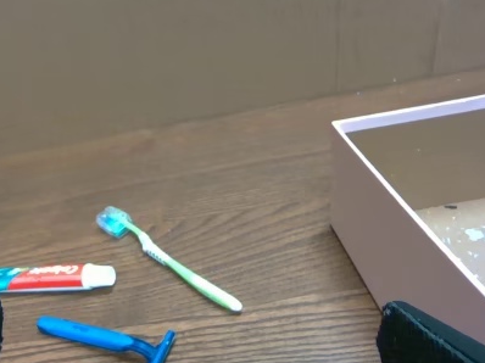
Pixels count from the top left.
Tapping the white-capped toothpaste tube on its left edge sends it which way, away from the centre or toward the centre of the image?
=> Toward the centre.
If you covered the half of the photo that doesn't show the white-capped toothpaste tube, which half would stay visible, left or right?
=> Left.
